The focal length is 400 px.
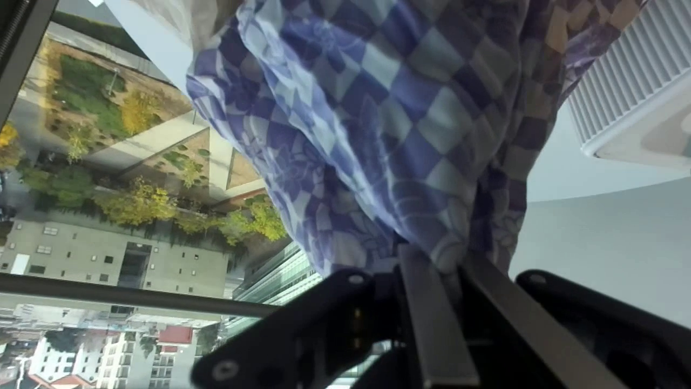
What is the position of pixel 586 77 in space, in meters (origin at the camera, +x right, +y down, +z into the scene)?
(0.190, -0.095, 0.315)

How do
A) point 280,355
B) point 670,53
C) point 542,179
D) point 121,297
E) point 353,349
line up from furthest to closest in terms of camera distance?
point 121,297
point 542,179
point 670,53
point 353,349
point 280,355

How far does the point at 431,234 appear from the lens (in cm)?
12.0

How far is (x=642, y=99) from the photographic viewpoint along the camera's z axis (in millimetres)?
269

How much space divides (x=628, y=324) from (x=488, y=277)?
3.5cm

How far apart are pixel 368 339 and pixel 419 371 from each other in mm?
48

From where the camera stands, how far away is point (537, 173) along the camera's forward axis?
26.84 inches

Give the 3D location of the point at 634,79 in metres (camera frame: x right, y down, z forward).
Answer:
(0.199, -0.081, 0.275)

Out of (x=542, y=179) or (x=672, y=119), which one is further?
(x=542, y=179)

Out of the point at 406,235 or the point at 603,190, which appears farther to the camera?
the point at 603,190

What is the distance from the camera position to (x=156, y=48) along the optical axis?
44.0 cm

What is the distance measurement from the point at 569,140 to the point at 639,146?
0.971 feet

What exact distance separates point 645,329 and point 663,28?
0.248 metres

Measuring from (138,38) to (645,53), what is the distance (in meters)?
0.462

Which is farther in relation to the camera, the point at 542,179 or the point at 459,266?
the point at 542,179

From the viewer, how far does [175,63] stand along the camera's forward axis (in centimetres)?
46.1

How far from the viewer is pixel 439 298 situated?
10.2 cm

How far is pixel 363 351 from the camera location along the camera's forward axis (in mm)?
121

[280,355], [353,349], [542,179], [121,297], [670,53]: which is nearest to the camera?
[280,355]

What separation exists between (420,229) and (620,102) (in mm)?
251

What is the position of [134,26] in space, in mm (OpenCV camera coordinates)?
(-221, -177, 412)

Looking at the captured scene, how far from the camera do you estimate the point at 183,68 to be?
1.536 ft

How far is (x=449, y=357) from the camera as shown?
78mm
